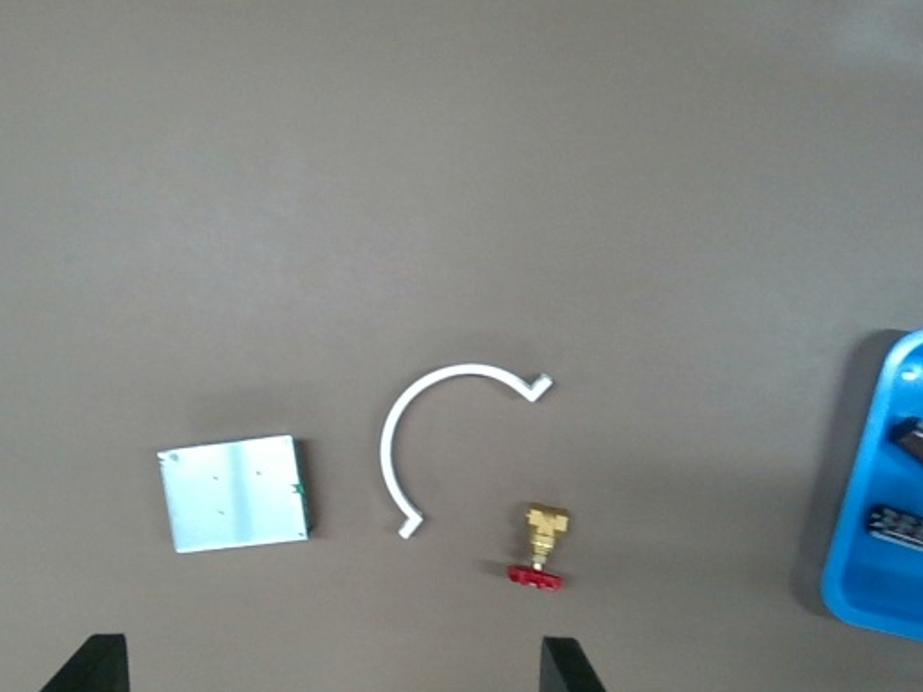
Input: What's the length of the vector from the white curved bracket located at <530, 389> to the grey metal plate located at <233, 494>?
Output: 29.0cm
Input: What's the actual width across the grey metal plate?
Output: 13.3cm
Input: What distance is the white curved bracket from the camera at?
Output: 63.1cm
Input: Camera-to-grey metal plate range?
Output: 65.6cm
